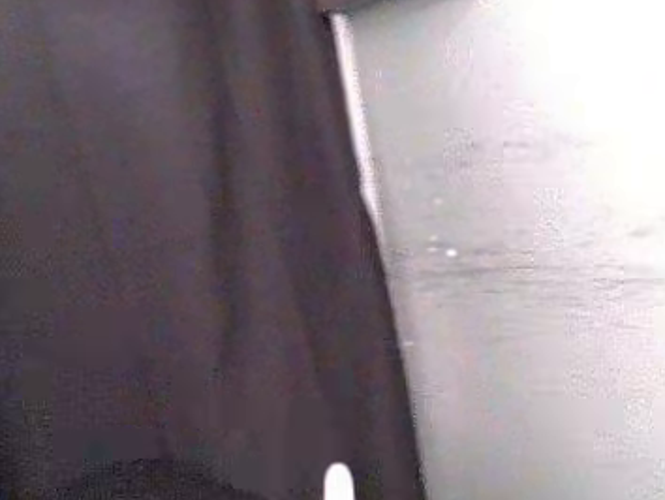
how much further back is the point at (399, 467) compared to the point at (568, 213)
1: 18 centimetres 2: 33 centimetres
1: 18 centimetres
Has the point at (267, 316) got more than 40 centimetres of space between it and the camera?
1: No 2: Yes
2: Yes
What's the depth to the point at (273, 232)?
1: 89 centimetres 2: 157 centimetres 3: 51 centimetres
1: 89 centimetres
I want to know how far the point at (149, 164) is from the camera.
1: 84 centimetres 2: 49 centimetres 3: 146 centimetres
1: 84 centimetres
Estimate how far the point at (273, 232) lies from the point at (399, 467) in the physical scene.
1: 16 centimetres 2: 33 centimetres
2: 33 centimetres
Calculate the distance from the point at (149, 164) to the point at (267, 316).
1: 23 centimetres 2: 12 centimetres
1: 23 centimetres
How far is it from the point at (310, 218) over to the point at (568, 213)?
1: 13 centimetres 2: 30 centimetres 3: 20 centimetres 4: 45 centimetres
2: 30 centimetres
